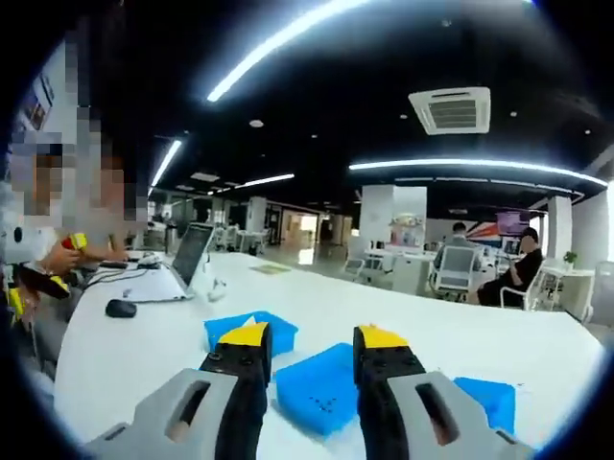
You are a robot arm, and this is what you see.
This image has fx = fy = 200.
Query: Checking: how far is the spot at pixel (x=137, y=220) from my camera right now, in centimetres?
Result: 364 centimetres, roughly.
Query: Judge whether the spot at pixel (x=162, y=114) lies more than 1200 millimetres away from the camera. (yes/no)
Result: yes
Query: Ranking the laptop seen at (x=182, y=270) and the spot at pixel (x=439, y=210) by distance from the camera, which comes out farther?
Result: the spot at pixel (x=439, y=210)
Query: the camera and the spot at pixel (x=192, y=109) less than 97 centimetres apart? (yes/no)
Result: no
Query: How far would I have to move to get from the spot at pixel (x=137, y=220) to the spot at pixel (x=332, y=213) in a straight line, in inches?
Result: Roughly 192 inches.
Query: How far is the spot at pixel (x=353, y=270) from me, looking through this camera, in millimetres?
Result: Roughly 2674 millimetres.
